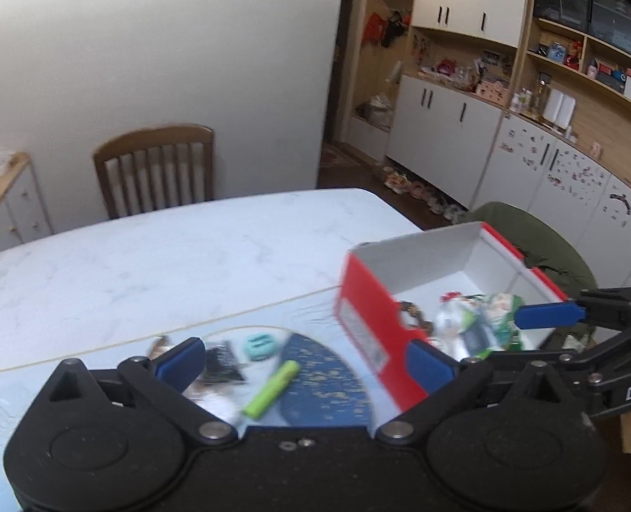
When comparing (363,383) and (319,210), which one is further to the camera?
(319,210)

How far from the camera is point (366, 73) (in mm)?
2666

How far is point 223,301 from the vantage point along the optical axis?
1.319 feet

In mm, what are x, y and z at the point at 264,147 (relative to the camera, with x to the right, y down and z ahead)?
(-218, -472, 1281)

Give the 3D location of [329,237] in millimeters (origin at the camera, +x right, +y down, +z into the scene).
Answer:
(24, -32, 545)

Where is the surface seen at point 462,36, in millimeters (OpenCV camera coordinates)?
(1085, -1628, 1657)

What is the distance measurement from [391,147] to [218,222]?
2.385 meters

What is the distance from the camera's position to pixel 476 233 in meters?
0.465

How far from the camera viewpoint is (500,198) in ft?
5.811

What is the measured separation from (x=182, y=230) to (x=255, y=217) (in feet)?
0.452

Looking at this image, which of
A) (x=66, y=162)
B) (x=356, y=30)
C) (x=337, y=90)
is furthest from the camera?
(x=337, y=90)

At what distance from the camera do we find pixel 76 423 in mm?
46

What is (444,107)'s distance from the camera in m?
1.960

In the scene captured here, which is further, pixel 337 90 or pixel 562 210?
pixel 337 90

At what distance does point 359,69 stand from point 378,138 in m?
0.765

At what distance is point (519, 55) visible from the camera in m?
1.316

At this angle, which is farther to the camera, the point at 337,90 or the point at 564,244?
the point at 337,90

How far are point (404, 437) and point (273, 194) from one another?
0.620 meters

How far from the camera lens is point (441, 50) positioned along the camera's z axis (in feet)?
6.805

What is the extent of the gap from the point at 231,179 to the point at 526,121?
5.718 feet

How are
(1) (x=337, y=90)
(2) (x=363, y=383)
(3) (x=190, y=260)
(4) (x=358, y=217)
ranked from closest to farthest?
(2) (x=363, y=383)
(3) (x=190, y=260)
(4) (x=358, y=217)
(1) (x=337, y=90)

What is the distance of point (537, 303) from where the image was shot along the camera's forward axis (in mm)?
380

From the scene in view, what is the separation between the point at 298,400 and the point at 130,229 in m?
0.428
